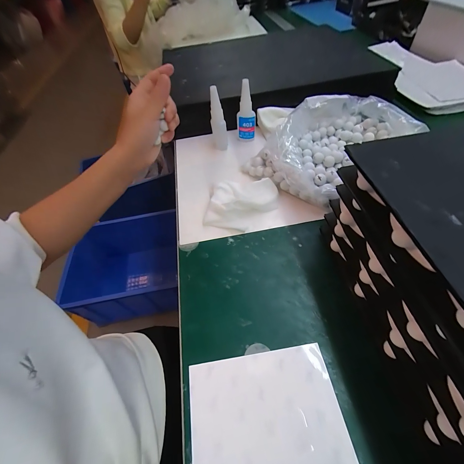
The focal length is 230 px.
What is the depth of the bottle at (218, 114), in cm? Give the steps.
Endpoints: (212, 85), (222, 150)
Actual size ≈ 11.8 cm
Size in the image = √((222 - 212)² + (150 - 85)²) = 66 px
Distance from the camera = focal length · actual size / size in the image = 230 · 11.8 / 66 = 41.1 cm
